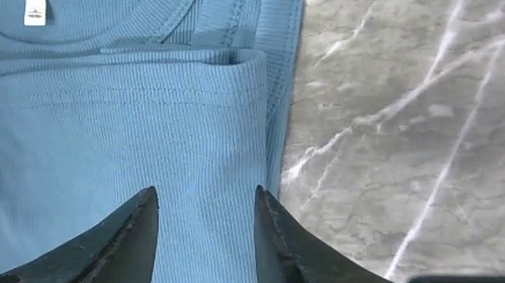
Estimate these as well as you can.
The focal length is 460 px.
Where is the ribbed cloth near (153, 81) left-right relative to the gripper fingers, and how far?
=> 2.3 centimetres to the left
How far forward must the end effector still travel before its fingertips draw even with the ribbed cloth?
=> 6.1 centimetres
